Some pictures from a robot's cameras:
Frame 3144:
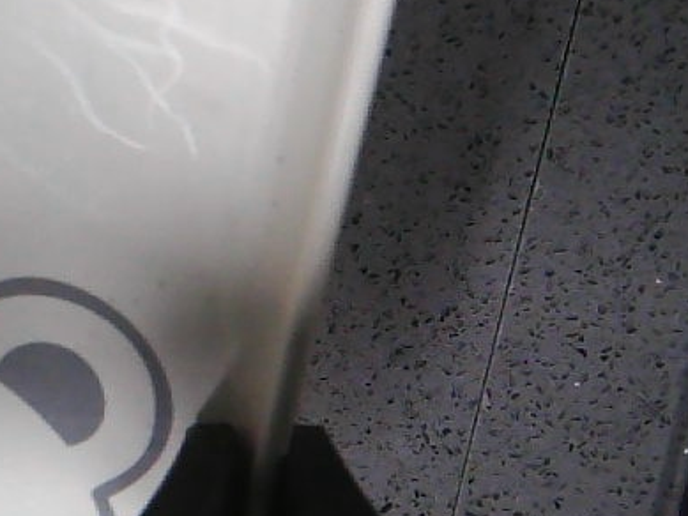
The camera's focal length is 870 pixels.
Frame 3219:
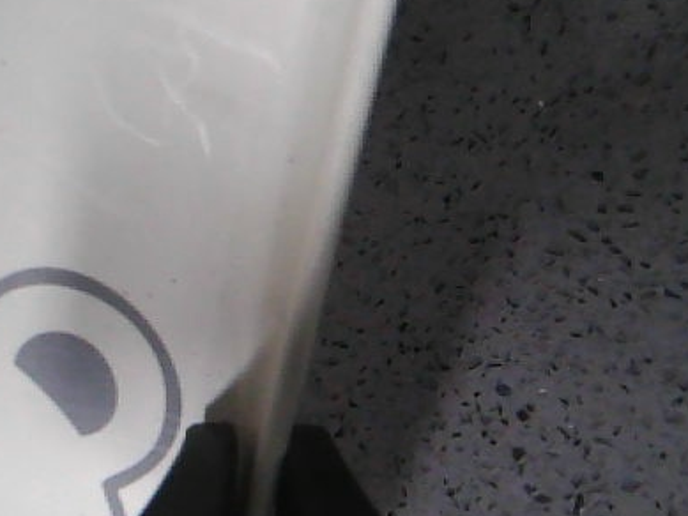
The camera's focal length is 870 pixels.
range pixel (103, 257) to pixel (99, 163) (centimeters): 1.5
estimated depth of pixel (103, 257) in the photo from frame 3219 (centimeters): 13.3
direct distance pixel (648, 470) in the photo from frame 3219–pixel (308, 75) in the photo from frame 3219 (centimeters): 10.9
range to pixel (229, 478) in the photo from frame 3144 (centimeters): 9.8
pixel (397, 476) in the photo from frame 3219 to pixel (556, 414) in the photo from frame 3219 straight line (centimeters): 3.4
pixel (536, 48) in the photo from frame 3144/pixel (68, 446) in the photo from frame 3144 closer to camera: pixel (68, 446) in the photo from frame 3144
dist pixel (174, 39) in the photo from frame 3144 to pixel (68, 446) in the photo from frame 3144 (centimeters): 6.4
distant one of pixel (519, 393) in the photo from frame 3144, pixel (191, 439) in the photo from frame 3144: pixel (519, 393) in the photo from frame 3144
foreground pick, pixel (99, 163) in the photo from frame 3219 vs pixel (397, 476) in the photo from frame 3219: pixel (99, 163) in the photo from frame 3219
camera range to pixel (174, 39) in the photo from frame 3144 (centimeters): 11.2
